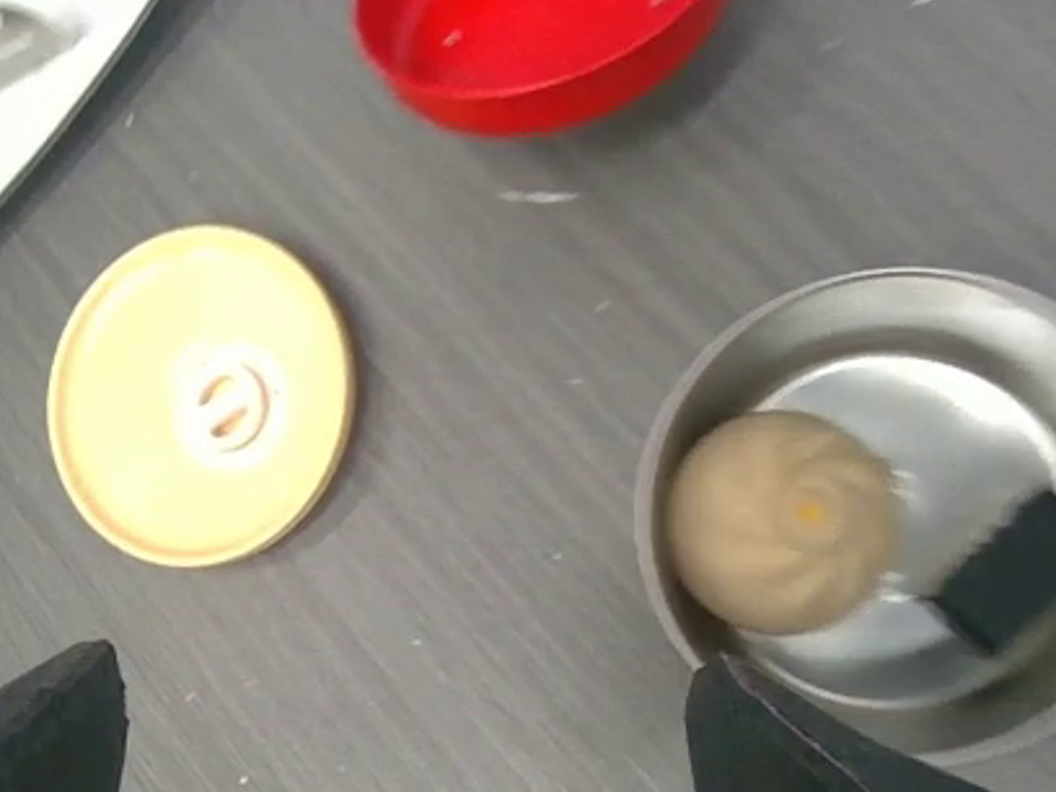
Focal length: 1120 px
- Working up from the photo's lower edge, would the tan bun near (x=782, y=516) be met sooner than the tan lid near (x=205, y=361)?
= yes
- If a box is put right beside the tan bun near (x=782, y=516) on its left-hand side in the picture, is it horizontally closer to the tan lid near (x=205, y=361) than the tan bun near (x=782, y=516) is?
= yes
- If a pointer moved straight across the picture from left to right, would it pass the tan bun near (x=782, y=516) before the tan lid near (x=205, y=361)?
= no
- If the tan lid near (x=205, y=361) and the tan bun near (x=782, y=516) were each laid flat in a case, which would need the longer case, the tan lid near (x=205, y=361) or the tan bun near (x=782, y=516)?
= the tan lid
